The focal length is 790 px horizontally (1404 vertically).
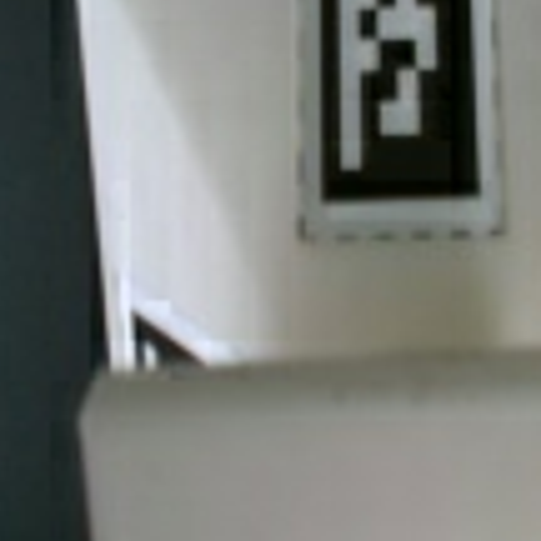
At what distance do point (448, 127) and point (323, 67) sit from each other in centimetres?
1.7

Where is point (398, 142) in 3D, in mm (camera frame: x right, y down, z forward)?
(16, -9, 100)

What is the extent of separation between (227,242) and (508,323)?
0.037 metres

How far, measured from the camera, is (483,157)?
10.0 cm

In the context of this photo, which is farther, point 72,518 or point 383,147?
point 72,518

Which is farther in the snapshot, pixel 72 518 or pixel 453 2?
pixel 72 518

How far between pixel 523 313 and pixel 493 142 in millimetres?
13

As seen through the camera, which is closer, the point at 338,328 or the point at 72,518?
the point at 338,328

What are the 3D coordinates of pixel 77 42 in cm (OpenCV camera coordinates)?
(-2.8, -1.9, 12.3)

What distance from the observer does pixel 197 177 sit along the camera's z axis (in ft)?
0.338

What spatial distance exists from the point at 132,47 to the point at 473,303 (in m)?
0.047

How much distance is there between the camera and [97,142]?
11.0 centimetres

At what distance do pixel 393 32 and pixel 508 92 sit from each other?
0.016 meters

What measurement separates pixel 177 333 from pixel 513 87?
0.048 metres

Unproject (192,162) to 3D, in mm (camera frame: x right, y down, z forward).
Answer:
(-10, -8, 103)

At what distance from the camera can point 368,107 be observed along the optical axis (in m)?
0.100

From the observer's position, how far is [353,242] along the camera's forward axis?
0.325ft

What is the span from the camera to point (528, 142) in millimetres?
100

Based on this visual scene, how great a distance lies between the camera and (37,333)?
13.4 cm

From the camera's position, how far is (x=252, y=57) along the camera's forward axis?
101 mm

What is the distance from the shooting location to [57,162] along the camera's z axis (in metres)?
0.127
